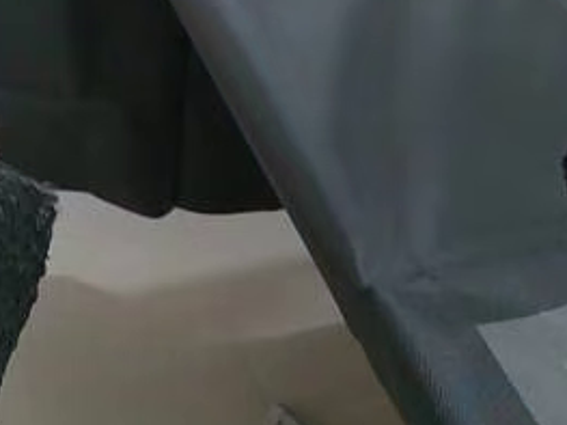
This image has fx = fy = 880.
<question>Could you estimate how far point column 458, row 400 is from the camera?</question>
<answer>It's 197mm away.</answer>
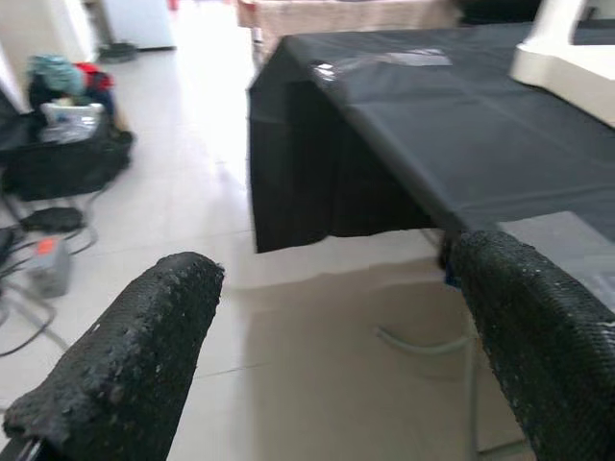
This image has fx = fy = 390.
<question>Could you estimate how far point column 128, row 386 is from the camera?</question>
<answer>It's 61mm away.</answer>
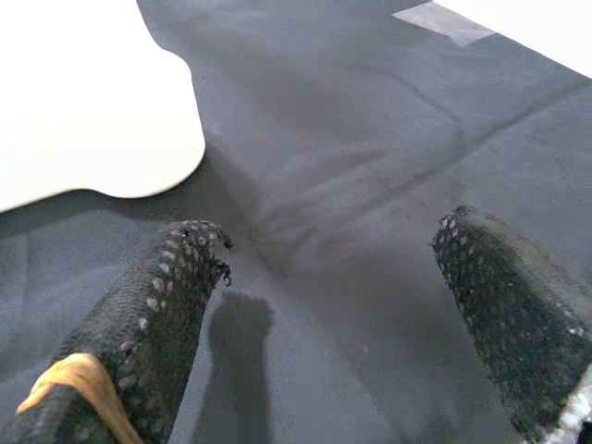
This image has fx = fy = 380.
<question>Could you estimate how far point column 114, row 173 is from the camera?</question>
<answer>It's 160mm away.</answer>
